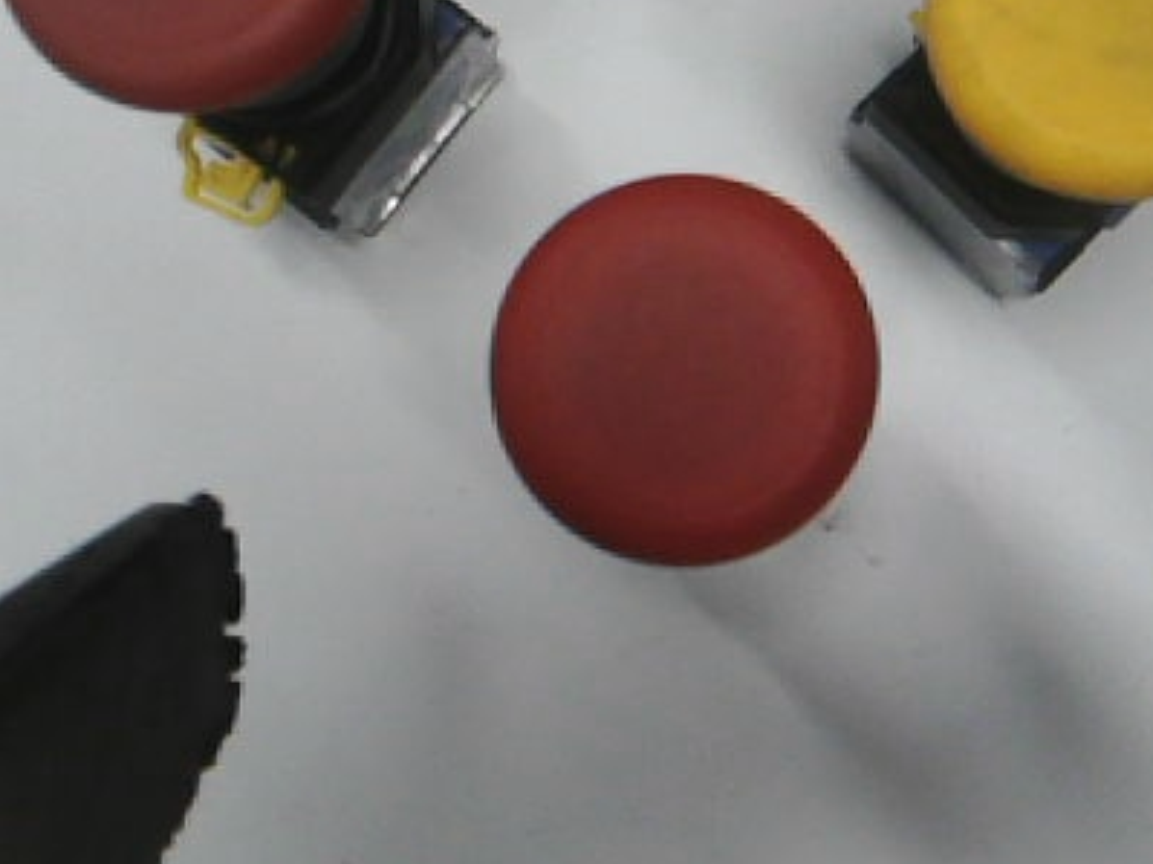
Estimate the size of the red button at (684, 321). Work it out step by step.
Actual span ≈ 3.8 cm
Edge pixels: (684, 177), (684, 564)
Apparent span = 564 − 177 = 387 px
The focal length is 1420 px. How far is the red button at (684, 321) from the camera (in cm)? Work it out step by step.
Distance from the camera = focal length × actual span / apparent span = 1420 × 3.8 / 387 = 13.9 cm
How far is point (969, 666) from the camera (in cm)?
20.6
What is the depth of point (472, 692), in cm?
20.5
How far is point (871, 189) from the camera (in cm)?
21.6
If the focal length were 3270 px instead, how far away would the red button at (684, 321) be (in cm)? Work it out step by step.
Distance from the camera = focal length × actual span / apparent span = 3270 × 3.8 / 387 = 32.1 cm
